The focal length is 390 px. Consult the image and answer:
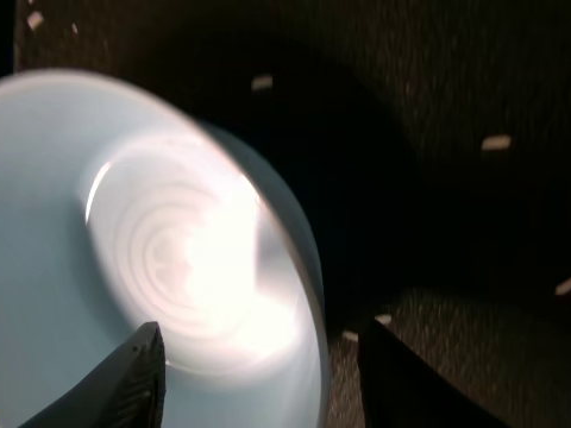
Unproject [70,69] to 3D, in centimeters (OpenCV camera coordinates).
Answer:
(-7.5, -5.0, 12.9)

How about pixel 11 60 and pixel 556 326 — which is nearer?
pixel 556 326

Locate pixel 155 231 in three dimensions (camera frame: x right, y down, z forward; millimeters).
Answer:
(-46, 6, 134)

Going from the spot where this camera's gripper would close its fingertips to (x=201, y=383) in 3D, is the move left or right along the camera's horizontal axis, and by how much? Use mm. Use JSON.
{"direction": "left", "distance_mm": 26}

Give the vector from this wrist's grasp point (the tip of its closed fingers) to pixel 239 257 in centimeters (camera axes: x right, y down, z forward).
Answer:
(-1.0, -2.0, 3.2)

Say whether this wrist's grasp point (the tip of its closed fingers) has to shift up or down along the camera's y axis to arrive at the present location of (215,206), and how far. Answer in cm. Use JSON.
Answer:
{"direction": "up", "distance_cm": 3.7}

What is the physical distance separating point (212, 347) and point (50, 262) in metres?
0.07

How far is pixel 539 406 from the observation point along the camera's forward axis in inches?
4.29

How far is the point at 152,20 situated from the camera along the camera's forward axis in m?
0.12

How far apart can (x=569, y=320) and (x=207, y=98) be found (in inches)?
4.56

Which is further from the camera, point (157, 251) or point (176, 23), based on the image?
point (157, 251)

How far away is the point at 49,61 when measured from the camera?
13.1 cm

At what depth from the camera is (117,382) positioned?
0.216 ft

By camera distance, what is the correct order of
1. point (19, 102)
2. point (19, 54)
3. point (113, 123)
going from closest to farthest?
point (19, 102) → point (113, 123) → point (19, 54)

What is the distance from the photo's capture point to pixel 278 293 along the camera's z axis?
12.5 centimetres

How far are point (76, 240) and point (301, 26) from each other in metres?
0.11

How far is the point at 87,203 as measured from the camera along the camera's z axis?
13.6cm

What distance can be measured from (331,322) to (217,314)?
0.04 metres

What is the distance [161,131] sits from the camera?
4.67 inches

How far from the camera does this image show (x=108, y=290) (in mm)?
145

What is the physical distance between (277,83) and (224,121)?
0.80 inches

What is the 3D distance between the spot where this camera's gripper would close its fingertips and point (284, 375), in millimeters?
39

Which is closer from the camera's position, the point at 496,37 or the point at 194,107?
the point at 496,37

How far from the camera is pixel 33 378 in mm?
122

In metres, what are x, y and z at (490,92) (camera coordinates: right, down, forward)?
(0.049, -0.029, 0.094)

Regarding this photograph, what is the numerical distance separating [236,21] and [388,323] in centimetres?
9.9

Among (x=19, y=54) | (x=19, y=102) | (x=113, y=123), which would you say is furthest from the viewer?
(x=19, y=54)
